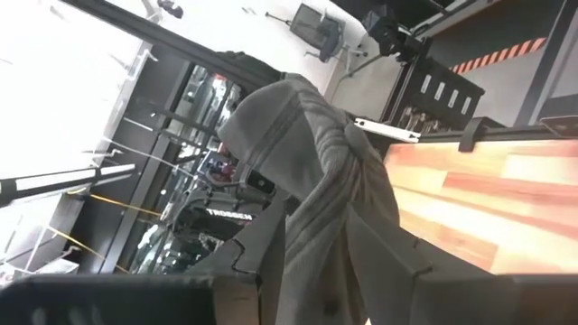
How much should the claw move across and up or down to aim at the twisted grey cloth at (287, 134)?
Move 13 millimeters left and 7 millimeters up to align with the twisted grey cloth.
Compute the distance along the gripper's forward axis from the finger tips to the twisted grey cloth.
I'd say 98 millimeters.
